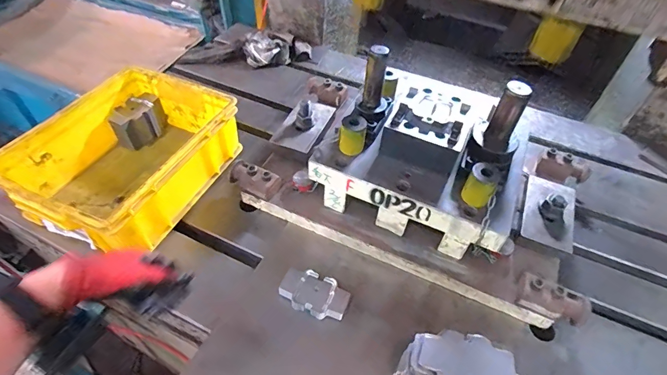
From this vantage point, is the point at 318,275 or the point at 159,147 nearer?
the point at 318,275

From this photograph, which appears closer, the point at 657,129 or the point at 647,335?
the point at 647,335

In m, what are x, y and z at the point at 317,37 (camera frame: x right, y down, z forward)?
(-0.047, -0.454, 1.145)

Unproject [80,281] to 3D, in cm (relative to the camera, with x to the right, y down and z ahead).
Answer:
(-28.9, 10.8, 43.4)

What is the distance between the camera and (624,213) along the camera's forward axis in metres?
0.77

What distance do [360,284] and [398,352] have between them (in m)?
0.12

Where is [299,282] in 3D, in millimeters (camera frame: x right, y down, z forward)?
(-53, 150, 603)

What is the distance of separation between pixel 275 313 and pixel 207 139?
0.34 m

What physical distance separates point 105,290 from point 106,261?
0.115ft

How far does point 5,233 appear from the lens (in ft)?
2.90

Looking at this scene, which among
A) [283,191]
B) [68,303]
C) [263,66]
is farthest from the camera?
[263,66]

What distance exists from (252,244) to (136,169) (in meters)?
0.39

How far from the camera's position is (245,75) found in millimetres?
1042

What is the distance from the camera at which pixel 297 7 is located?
1090 millimetres

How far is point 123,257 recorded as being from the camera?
47.3cm

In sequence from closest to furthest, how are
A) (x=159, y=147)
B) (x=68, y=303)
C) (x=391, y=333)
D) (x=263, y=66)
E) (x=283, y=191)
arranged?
(x=68, y=303) < (x=391, y=333) < (x=283, y=191) < (x=159, y=147) < (x=263, y=66)

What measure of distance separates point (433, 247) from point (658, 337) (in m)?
0.38

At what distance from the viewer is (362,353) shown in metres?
0.57

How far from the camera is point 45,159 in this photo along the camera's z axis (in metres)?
0.76

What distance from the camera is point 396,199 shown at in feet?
1.96

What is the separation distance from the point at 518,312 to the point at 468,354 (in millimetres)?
170

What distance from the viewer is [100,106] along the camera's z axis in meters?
0.80

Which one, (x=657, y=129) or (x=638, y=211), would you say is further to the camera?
(x=657, y=129)
